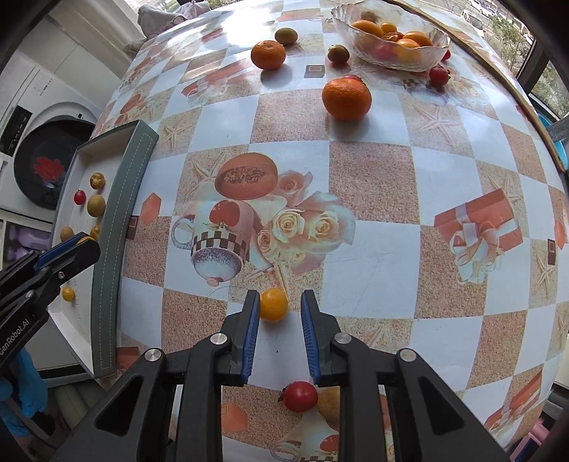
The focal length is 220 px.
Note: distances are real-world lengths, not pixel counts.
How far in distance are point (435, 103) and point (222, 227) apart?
0.740 feet

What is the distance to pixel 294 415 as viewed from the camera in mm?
125

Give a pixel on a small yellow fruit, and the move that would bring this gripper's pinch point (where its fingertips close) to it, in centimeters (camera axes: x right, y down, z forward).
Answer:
[272,304], offset (-0.5, 0.1, 0.0)

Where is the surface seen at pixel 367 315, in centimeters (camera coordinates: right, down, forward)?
(5.8, 4.7, 12.8)

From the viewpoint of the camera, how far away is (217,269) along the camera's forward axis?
15.9cm

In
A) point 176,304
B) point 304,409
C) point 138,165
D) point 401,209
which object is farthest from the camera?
point 138,165

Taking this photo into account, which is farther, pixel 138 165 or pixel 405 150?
pixel 138 165

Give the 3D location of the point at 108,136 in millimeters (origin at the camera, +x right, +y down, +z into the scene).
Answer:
(-231, -144, 201)

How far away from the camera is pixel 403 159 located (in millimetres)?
136

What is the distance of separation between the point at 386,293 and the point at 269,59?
23.2cm

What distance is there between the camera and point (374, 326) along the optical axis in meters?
0.125

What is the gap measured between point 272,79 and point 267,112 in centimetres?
5.2

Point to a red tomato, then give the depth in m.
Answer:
[299,396], 0.112 m

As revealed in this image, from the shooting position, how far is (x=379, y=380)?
6.0 cm

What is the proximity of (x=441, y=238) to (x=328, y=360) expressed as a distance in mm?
119

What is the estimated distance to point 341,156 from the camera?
14.8 cm

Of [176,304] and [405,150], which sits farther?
[176,304]

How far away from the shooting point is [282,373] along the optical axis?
0.441ft

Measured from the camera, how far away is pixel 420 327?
0.383 ft
